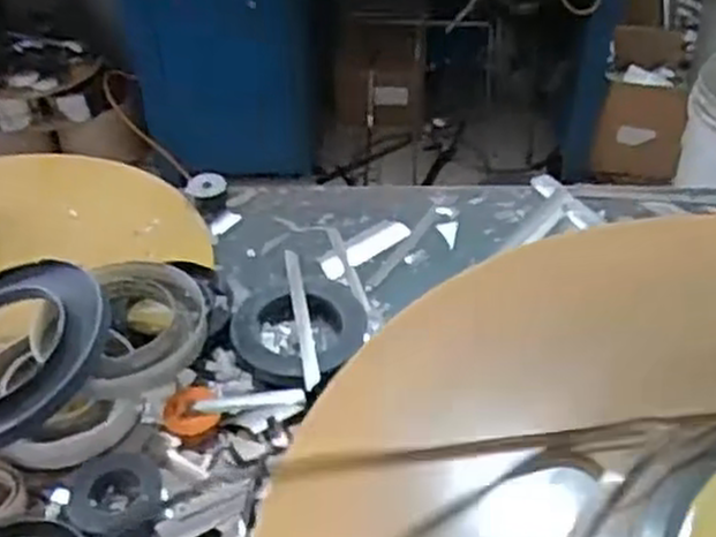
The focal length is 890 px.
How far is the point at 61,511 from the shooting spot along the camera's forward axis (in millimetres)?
676

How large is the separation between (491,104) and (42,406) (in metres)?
1.823

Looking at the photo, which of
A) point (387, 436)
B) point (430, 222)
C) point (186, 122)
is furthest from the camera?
point (186, 122)

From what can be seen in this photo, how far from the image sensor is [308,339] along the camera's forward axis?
2.625 feet

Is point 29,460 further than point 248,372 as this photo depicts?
No

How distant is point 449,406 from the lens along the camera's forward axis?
740mm

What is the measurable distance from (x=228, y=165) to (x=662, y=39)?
1.128 meters

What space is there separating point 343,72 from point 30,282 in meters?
1.589

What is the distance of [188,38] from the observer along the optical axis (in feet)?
6.827

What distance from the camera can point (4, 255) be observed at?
3.144 feet

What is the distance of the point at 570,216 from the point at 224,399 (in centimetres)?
43.0

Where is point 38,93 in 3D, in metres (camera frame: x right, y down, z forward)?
(-0.784, -0.429, 2.182)

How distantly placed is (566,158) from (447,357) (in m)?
1.486

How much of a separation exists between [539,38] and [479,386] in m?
1.636

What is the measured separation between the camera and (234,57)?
210.5 centimetres

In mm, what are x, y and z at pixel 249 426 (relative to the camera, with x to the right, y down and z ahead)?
(-90, 132, 738)

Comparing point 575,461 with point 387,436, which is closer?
point 575,461

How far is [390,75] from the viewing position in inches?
91.91

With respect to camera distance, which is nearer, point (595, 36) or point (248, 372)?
point (248, 372)

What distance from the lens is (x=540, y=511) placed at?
2.012 feet

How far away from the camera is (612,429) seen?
0.663 meters

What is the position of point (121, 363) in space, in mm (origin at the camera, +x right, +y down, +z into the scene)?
(-195, 79, 735)

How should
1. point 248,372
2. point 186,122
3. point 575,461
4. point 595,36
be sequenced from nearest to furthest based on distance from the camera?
point 575,461 < point 248,372 < point 595,36 < point 186,122
